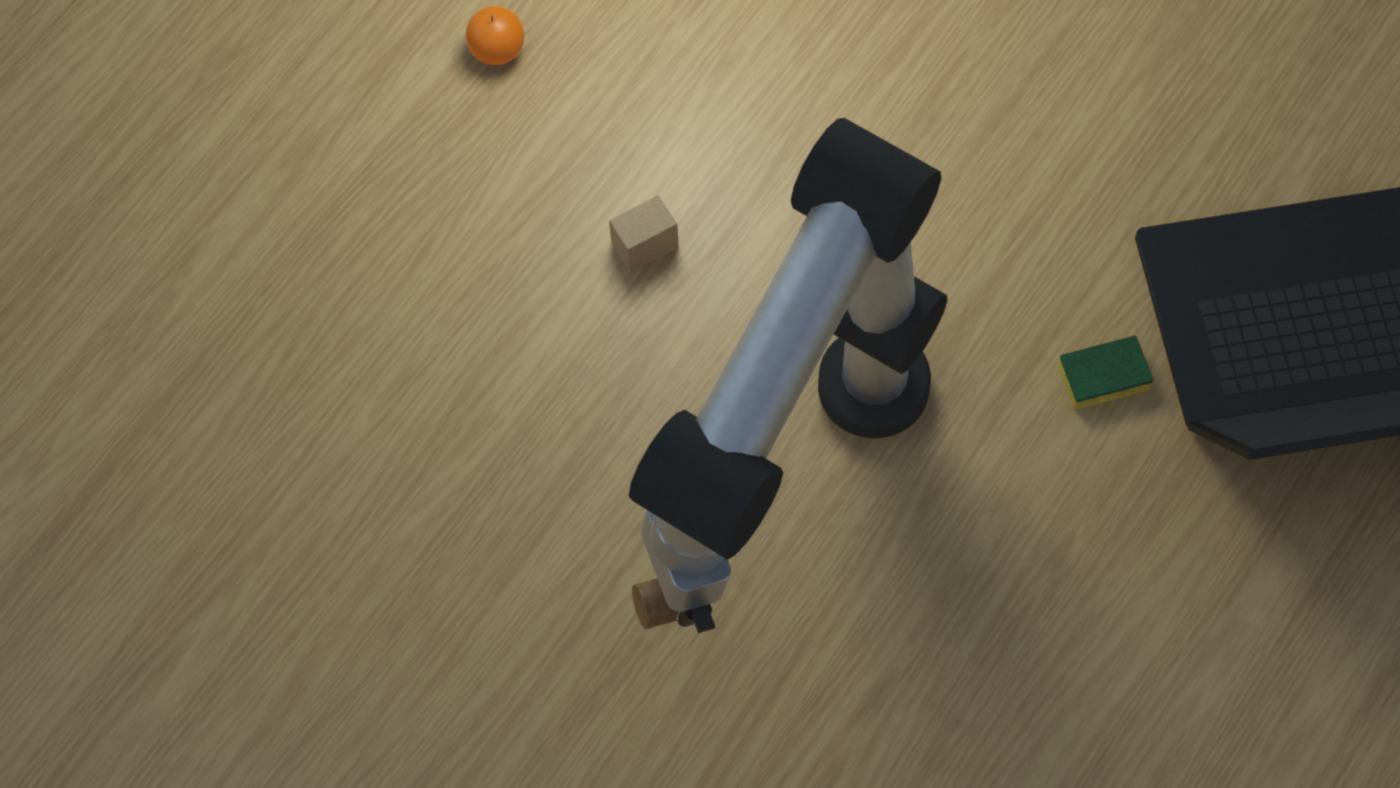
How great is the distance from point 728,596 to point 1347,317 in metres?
0.73

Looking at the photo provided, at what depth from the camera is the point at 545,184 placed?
2.70 metres

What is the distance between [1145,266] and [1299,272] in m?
0.16

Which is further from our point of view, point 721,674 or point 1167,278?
point 1167,278

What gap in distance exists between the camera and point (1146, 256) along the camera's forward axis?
2.63m

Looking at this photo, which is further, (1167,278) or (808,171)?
(1167,278)

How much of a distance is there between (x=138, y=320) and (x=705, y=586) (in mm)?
824

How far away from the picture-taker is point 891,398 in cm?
253.6

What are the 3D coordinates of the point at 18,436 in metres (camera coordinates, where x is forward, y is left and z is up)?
(2.581, 0.720, -0.045)

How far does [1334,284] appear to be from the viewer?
2.61m

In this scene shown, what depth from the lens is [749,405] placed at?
2.04 metres

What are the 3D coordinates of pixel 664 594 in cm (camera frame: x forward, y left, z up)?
(217.7, 3.2, -17.9)

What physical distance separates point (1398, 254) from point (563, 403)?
0.91 meters

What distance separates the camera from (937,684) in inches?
96.43

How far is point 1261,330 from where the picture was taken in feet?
8.50

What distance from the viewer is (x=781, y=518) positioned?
2.53 meters

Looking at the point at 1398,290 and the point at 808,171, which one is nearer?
the point at 808,171
